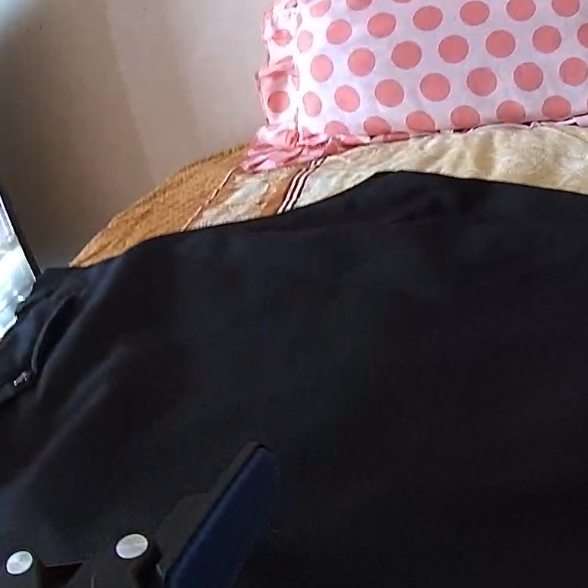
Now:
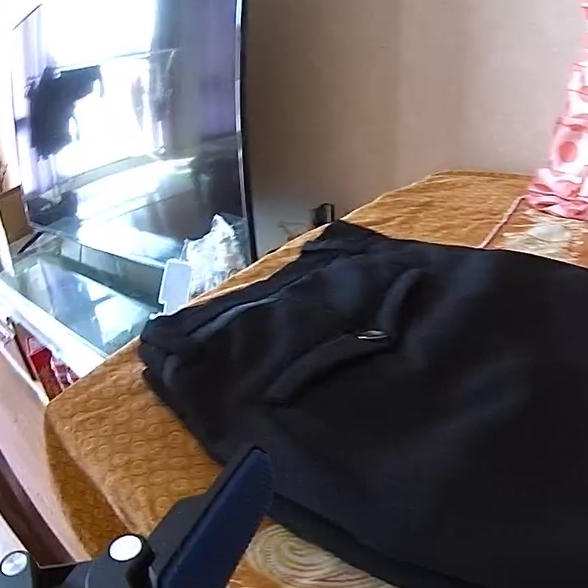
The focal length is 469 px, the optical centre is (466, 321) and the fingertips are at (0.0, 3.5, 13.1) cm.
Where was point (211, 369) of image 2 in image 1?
out of view
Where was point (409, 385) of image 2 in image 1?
[34, 419]
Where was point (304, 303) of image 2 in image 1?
out of view
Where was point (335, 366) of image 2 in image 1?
out of view
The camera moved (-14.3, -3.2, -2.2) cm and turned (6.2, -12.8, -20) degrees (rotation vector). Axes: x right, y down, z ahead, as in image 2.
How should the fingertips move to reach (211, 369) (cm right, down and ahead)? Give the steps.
Same point in image 1: out of view, so can't triangulate
Estimated depth ≈ 18.9 cm
Right of the camera ≈ -11.5 cm
Down from the camera ≈ 2.1 cm
Offset = (right, down, depth) − fingertips = (-11.5, 2.1, 18.9) − (0.0, 3.5, 13.1) = (-11.5, -1.4, 5.8) cm
Between the fingers? no
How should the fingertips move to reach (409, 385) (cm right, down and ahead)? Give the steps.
Same point in image 1: (34, 419)
Lens distortion: too large to triangulate
Estimated depth ≈ 20.2 cm
Right of the camera = (x − centre x) × depth ÷ focal length = (409 − 466) × 20.2 ÷ 469 = -2.5 cm
Down from the camera = (y − centre y) × depth ÷ focal length = (385 − 321) × 20.2 ÷ 469 = 2.8 cm
Offset = (right, down, depth) − fingertips = (-2.5, 2.8, 20.2) − (0.0, 3.5, 13.1) = (-2.5, -0.7, 7.1) cm
Between the fingers? no
